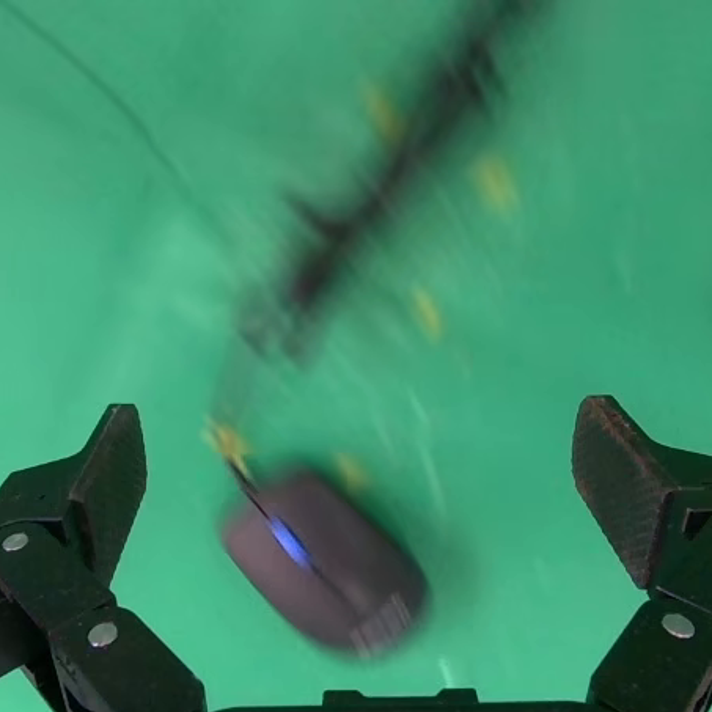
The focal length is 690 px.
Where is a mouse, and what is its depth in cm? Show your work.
Position in the image: (327, 557)
Opposite edges: (274, 607), (362, 511)
Size in the image = √((362 - 274)² + (607 - 511)²) = 130 px
Real size ≈ 6.3 cm
Depth = focal length · real size / size in the image = 690 · 6.3 / 130 = 33.4 cm
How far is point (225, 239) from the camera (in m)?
0.250
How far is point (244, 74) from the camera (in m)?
0.229
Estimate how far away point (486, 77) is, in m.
0.248
